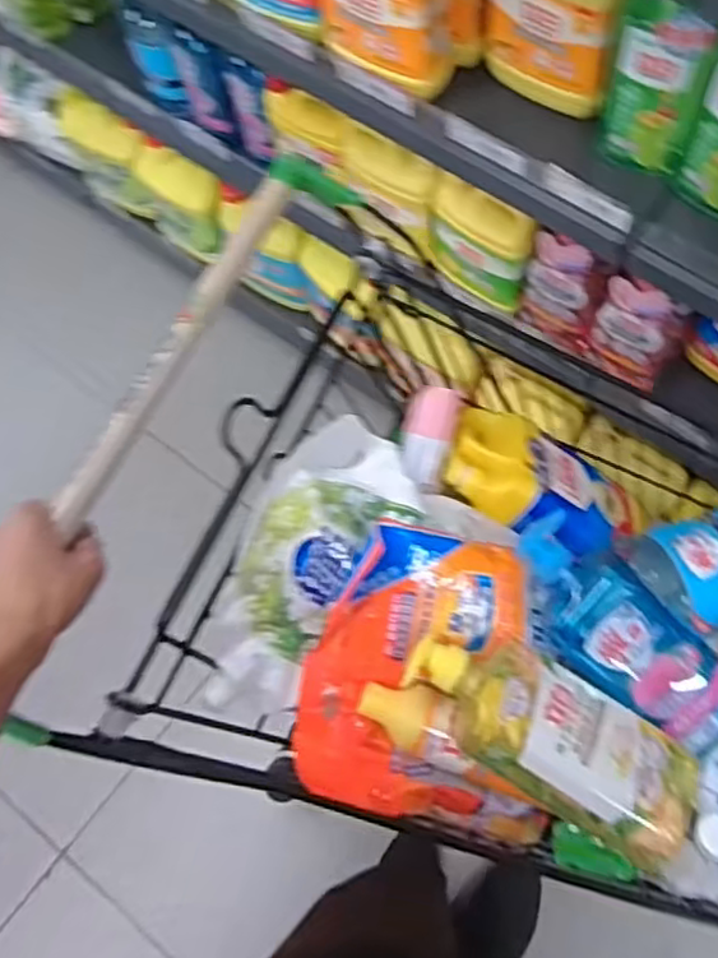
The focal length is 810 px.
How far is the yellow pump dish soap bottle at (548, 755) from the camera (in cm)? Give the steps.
Edge pixels: (368, 687), (684, 846)
True size: about 28.8 cm
Apparent size = sqrt((684 - 368)^2 + (846 - 687)^2) = 354 px
Distance = focal length * true size / apparent size = 810 * 28.8 / 354 = 65.9 cm
